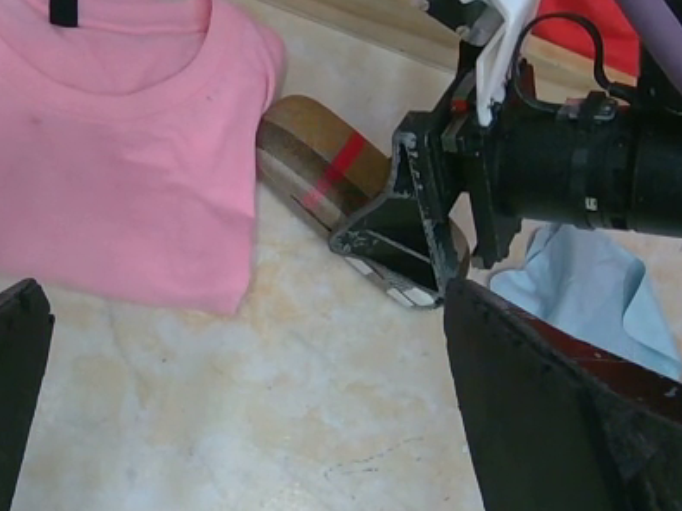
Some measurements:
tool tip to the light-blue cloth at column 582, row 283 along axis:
17.9 cm
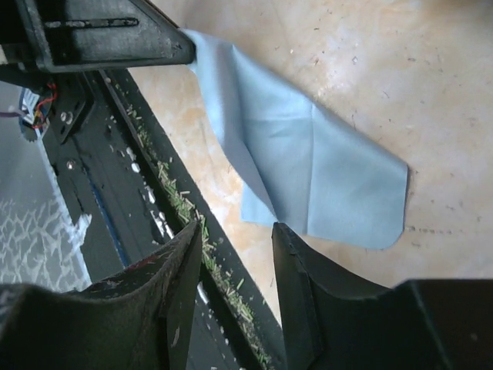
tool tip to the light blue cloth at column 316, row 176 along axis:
3.7 cm
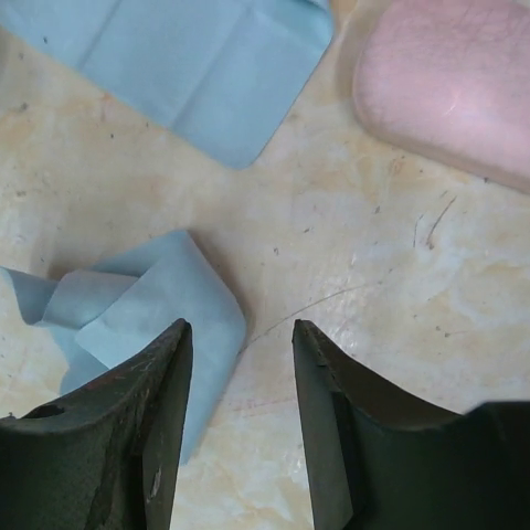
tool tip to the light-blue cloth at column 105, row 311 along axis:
1.3 cm
